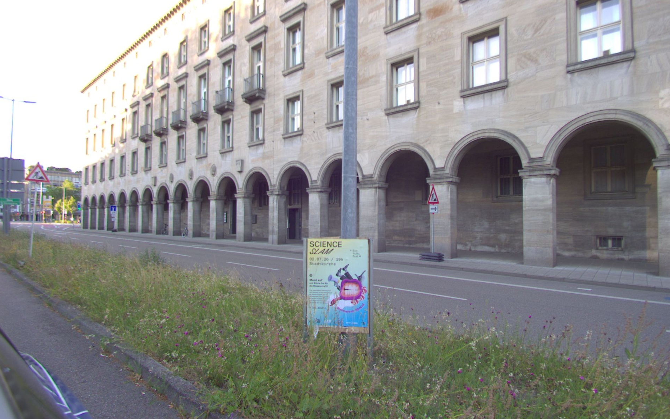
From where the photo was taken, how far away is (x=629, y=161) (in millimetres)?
13443

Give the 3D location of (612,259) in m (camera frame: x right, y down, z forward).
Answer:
(10.75, 1.86, 13.76)

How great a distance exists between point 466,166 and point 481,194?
1549 mm

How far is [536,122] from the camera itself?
1248cm

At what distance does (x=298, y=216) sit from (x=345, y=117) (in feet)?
75.4

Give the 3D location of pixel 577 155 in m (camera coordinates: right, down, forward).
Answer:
(9.97, -2.18, 14.53)

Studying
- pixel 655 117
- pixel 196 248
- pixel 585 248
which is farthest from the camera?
pixel 196 248

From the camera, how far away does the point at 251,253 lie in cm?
1781

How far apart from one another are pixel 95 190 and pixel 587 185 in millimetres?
53228

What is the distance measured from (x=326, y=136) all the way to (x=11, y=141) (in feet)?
64.7

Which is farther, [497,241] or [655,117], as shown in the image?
[497,241]

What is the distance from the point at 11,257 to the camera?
10.1 meters

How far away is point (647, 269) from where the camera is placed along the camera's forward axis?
455 inches

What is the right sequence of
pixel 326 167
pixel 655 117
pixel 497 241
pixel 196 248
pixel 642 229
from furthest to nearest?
pixel 196 248 → pixel 326 167 → pixel 497 241 → pixel 642 229 → pixel 655 117

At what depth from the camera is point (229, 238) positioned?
29.0m

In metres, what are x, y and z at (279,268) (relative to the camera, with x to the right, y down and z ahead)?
(-1.86, 1.93, 11.69)

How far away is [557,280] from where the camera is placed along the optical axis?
34.3 ft

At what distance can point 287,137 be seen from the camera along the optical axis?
21.1 m

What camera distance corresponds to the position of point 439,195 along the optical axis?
48.1 feet

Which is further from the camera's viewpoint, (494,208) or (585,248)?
(494,208)

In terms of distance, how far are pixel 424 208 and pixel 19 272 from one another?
53.9ft

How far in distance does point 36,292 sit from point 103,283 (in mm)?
1088

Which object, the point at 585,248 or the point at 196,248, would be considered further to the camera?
the point at 196,248
